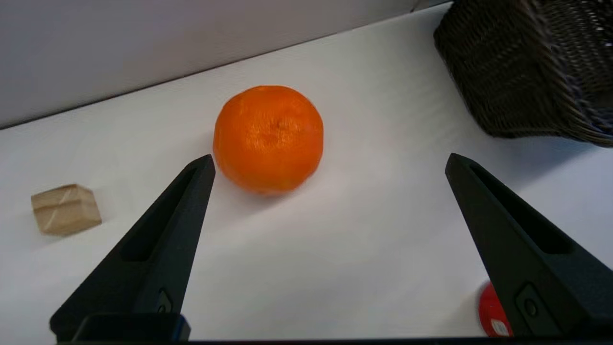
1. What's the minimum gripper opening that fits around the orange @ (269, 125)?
7.0 cm
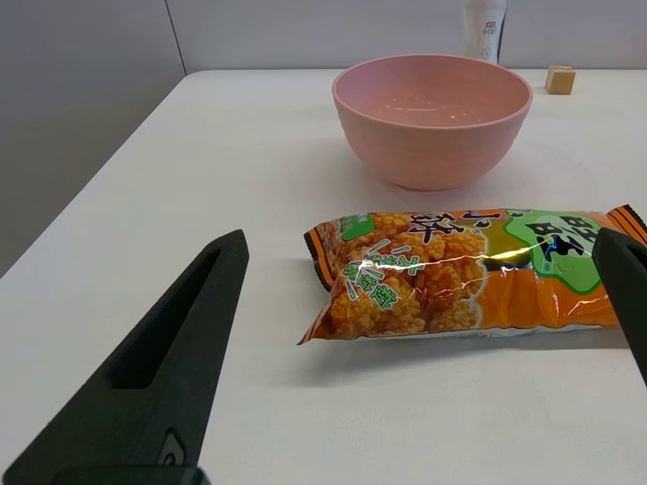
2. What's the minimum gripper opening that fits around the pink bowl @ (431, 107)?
12.5 cm
